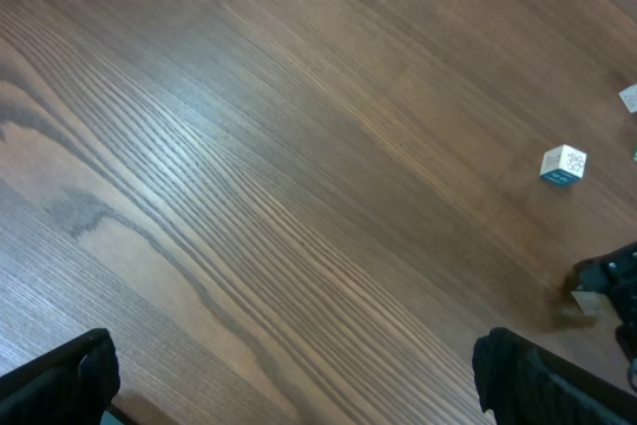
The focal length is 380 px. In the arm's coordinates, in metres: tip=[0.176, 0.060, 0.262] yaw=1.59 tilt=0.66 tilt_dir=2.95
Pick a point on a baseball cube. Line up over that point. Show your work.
Baseball cube: at (564, 161)
Where the gripper would land: (255, 301)
Error right in the image ≈ 0.331 m
Error up in the image ≈ 0.150 m
Image right, in the arm's axes = (cos(yaw), sin(yaw)) = (cos(1.59), sin(1.59)) = (-0.019, 1.000)
Image up, in the arm's axes = (-sin(yaw), cos(yaw)) = (-1.000, -0.019)
Move = error right × image right + error up × image up = 0.331 × (-0.019, 1.000) + 0.150 × (-1.000, -0.019) = (-0.156, 0.328) m
Target = tip + move = (0.176, 0.060) + (-0.156, 0.328) = (0.020, 0.388) m
Length of the move = √((-0.156)² + 0.328²) = 0.363 m
Lined up already (within 0.02 m)? 0.363 ≥ 0.02, so no
